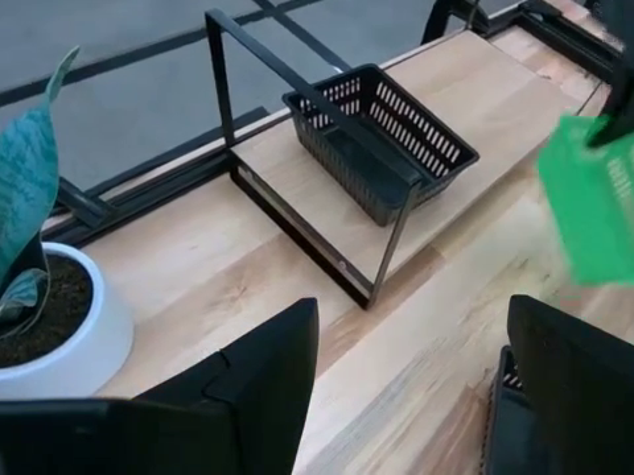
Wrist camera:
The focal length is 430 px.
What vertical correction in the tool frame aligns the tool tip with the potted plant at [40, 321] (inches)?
Down 3.4 inches.
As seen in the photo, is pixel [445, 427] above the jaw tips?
No.
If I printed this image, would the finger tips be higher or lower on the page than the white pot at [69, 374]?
Higher.
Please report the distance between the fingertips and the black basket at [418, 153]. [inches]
Approx. 14.1 inches.
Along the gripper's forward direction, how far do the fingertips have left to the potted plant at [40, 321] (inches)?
Approx. 5.6 inches.
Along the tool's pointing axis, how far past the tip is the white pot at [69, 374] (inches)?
Approx. 5.3 inches.
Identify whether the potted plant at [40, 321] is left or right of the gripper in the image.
Left.
